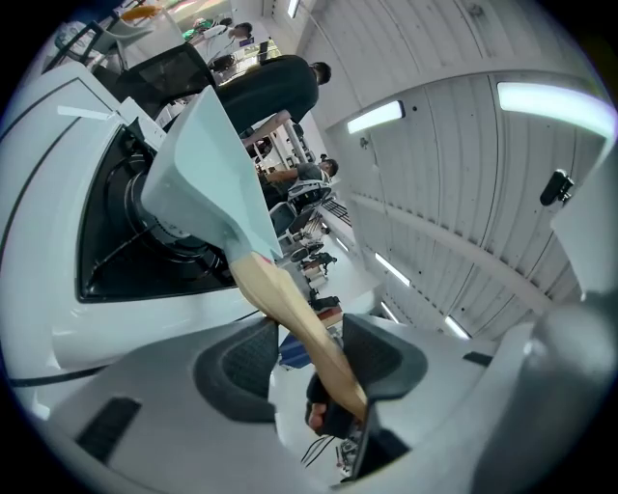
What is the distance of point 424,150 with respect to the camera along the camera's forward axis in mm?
1383

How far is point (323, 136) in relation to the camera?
3105mm

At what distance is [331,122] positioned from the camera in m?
2.59

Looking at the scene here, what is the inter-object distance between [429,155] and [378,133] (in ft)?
3.16

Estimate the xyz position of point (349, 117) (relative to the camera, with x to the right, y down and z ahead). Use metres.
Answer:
(0.698, -2.303, 2.056)

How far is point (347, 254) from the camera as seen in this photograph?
17.525 feet

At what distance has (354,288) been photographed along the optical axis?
15.585ft

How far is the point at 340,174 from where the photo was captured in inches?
141.09

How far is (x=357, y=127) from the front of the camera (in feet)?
5.79

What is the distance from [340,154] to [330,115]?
3.343 ft

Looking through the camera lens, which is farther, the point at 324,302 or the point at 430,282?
the point at 324,302

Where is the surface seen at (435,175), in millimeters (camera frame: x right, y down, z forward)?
(1623, -915, 1422)

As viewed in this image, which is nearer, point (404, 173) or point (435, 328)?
point (404, 173)

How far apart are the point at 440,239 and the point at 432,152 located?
46.82 inches

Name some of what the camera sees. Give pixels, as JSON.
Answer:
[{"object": "handle", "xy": [291, 310]}, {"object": "burner", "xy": [126, 233]}, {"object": "pan", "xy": [208, 175]}]

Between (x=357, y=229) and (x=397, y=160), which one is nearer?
(x=397, y=160)

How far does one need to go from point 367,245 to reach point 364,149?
331.0 centimetres

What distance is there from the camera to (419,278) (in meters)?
2.77
